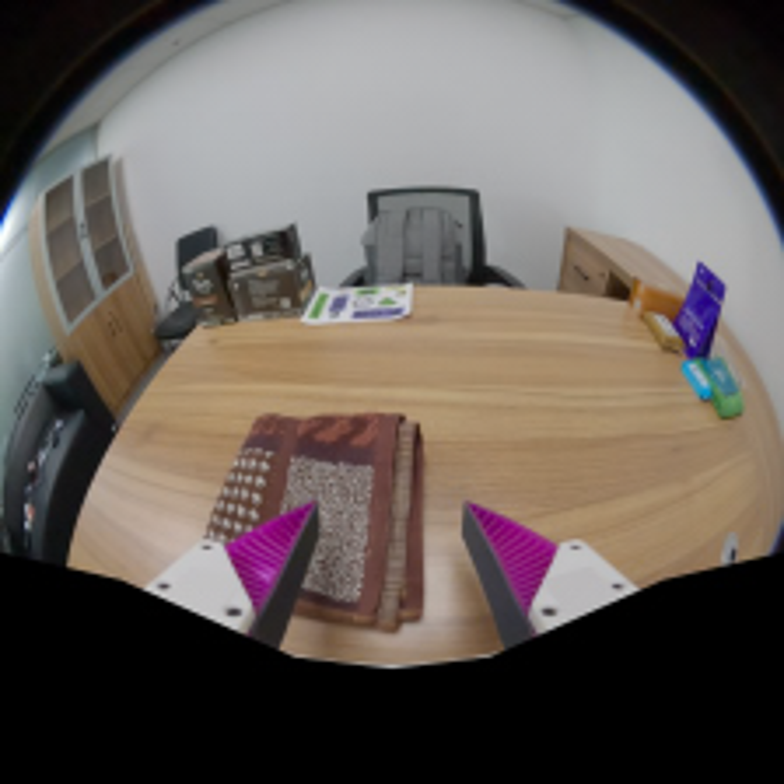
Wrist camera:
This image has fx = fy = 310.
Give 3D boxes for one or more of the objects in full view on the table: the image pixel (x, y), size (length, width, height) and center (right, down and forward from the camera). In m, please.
brown folded cloth: [365, 470], [0.176, 0.172, 0.055], [-0.063, 0.104, 0.235] m

